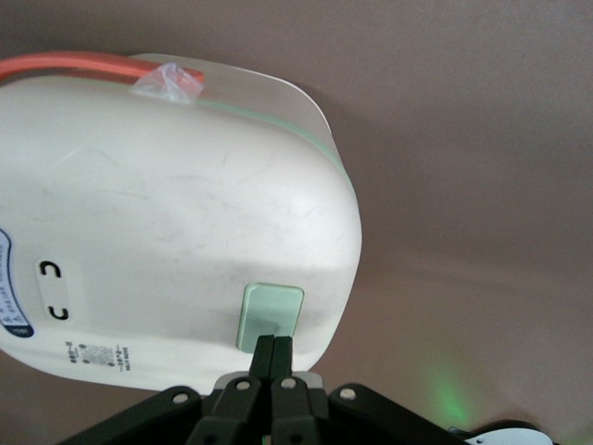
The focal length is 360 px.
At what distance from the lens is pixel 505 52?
0.271 m

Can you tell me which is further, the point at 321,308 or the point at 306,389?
the point at 321,308

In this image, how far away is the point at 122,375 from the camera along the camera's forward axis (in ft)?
0.595

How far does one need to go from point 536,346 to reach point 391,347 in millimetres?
182

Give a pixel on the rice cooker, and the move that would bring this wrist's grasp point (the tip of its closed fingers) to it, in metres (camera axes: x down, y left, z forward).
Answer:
(177, 232), offset (-0.050, 0.038, -0.017)

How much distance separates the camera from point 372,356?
449mm

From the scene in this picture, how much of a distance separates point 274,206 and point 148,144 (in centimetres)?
5.0

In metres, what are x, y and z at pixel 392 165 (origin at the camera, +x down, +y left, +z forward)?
(-0.051, -0.082, 0.318)

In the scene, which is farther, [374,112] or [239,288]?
[374,112]

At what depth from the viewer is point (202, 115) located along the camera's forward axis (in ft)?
0.441

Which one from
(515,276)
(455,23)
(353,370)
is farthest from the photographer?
(353,370)

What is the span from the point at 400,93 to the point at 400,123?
25 millimetres

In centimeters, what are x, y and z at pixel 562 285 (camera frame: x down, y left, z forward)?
(6.8, -28.9, 39.0)

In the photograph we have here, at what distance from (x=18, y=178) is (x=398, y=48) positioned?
0.255m

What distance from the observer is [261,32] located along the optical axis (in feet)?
0.866

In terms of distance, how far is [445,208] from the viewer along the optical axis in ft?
1.117

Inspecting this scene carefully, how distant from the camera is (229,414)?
93 millimetres

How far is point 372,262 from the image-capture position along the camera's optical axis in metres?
0.373
